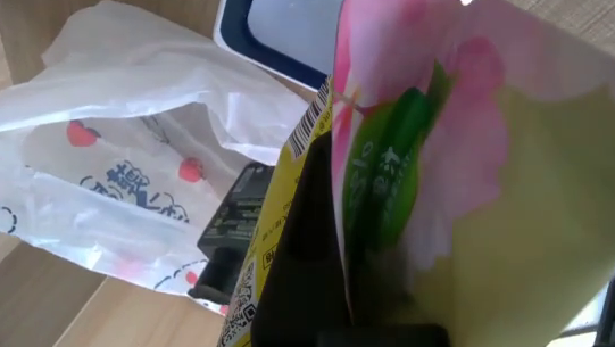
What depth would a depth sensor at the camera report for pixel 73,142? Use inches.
It's about 13.0 inches away.
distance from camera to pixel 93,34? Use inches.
11.0 inches from the camera.
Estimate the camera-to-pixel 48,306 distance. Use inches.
Roughly 23.1 inches.
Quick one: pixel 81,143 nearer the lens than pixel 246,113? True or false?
false
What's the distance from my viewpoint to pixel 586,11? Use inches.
6.9 inches.
